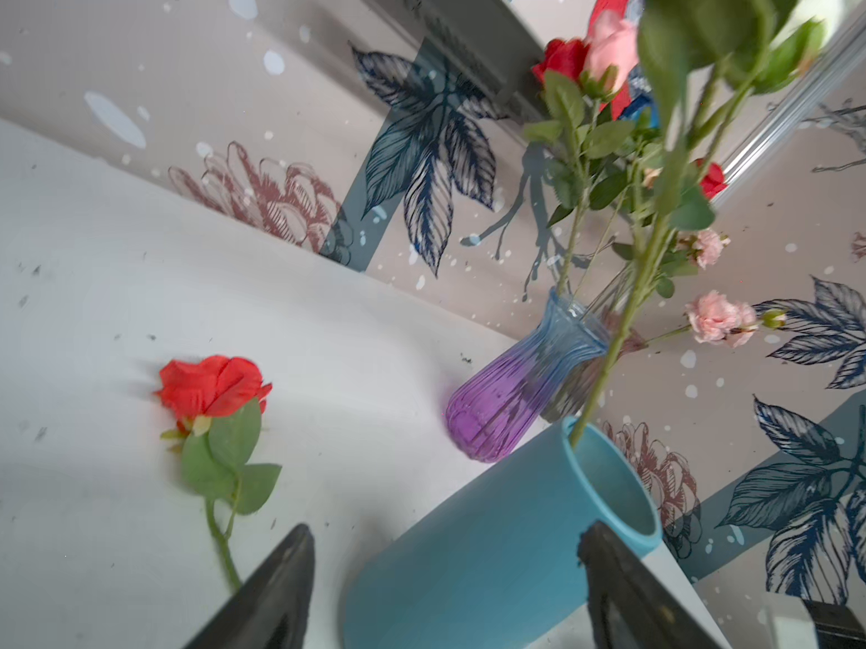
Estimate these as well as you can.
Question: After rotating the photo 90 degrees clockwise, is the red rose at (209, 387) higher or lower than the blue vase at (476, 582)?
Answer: higher

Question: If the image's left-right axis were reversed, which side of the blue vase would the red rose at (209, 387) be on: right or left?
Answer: right

